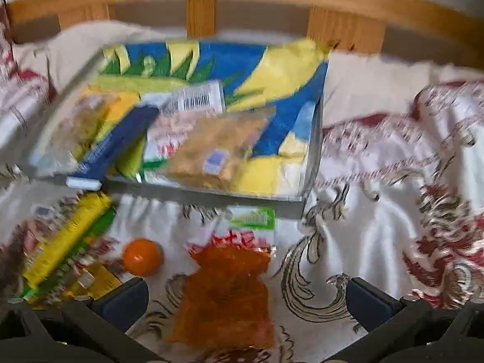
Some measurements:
Do you know how wide the orange-filled bag is? Answer in a sentence. -> The orange-filled bag has a width of 0.063 m.
how far between the small orange fruit at 142,255 and the orange-filled bag at 223,307
Answer in a sentence. -> The direct distance between the small orange fruit at 142,255 and the orange-filled bag at 223,307 works out to 0.086 m.
